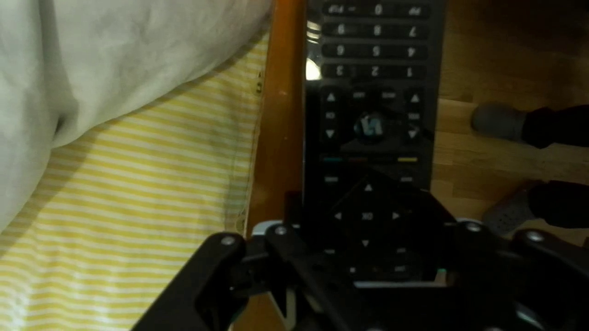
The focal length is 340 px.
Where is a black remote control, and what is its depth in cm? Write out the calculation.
Pixel: (373, 37)
Endpoints: (305, 122), (435, 125)
Apparent span = √((435 - 305)² + (125 - 122)²) = 130 px
Physical span ≈ 5.8 cm
Distance from the camera = focal length × physical span / apparent span = 340 × 5.8 / 130 = 15.2 cm
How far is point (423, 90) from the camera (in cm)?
14.9
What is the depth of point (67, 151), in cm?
24.5
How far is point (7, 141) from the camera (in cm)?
16.5
